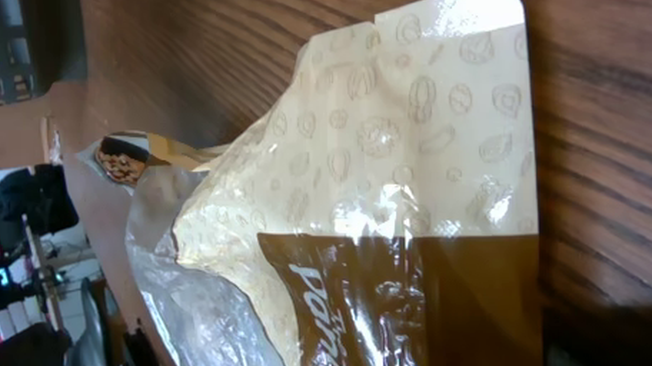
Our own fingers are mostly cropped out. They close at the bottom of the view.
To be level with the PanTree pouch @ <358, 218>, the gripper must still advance 1 centimetre.
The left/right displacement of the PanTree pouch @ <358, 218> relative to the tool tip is 1 centimetre right.
